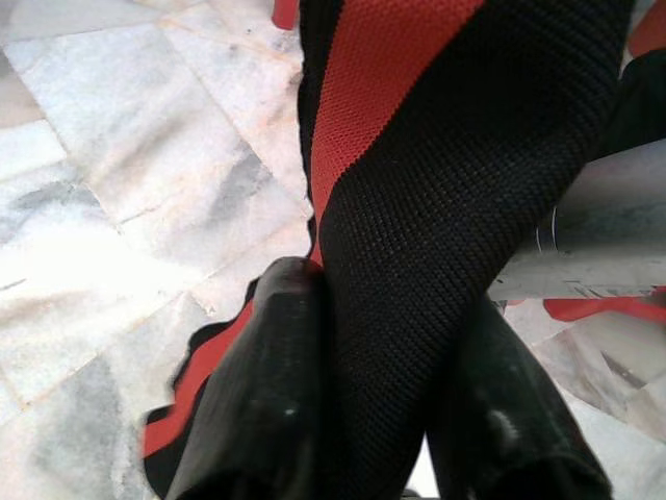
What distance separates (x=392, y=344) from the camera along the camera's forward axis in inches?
2.43

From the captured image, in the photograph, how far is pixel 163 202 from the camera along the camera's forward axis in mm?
883

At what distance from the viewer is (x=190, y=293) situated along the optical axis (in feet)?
2.694

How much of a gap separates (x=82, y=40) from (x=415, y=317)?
125.8 centimetres

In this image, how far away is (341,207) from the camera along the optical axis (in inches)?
2.73

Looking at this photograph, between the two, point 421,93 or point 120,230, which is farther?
point 120,230

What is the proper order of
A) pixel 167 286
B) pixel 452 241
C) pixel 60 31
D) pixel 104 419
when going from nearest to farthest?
pixel 452 241 → pixel 104 419 → pixel 167 286 → pixel 60 31

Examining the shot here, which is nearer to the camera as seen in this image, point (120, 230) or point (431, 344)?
point (431, 344)

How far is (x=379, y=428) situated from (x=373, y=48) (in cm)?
5.6

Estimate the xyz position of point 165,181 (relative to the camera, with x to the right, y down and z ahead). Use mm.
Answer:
(-365, -150, 900)

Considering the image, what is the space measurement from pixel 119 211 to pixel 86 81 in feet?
1.175

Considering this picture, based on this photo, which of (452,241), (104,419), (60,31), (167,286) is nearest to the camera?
(452,241)

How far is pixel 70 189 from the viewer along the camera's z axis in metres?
0.871

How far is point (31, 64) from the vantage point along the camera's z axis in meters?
0.975

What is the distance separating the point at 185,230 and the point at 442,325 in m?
0.870

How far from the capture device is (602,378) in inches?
34.13

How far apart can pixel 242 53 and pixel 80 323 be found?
0.727 meters

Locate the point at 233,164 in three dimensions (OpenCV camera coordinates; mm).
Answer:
(-228, -195, 934)

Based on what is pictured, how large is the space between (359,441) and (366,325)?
1.7 centimetres

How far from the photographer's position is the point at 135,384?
0.750m

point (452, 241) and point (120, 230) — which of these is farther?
point (120, 230)

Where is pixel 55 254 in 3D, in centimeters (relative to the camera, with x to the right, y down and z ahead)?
(-55.0, 0.5, 81.9)

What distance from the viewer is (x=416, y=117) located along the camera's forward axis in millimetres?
61
